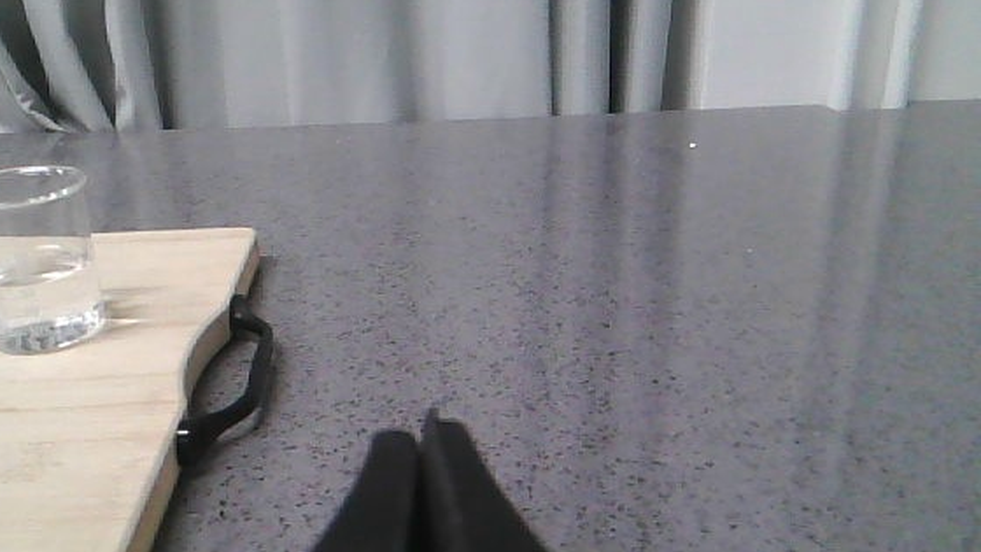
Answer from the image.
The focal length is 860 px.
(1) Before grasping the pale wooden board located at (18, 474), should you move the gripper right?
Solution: no
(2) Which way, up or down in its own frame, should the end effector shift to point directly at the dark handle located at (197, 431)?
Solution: To aim directly at the dark handle located at (197, 431), the end effector must shift, in its own frame, down.
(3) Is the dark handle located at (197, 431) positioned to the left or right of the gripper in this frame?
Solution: The dark handle located at (197, 431)? left.
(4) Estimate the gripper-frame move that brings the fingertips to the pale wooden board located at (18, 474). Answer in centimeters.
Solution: It's 11.9 cm to the left, 7.8 cm down and 11.8 cm forward.
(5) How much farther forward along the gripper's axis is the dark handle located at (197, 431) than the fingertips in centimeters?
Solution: Approx. 14.7 cm.
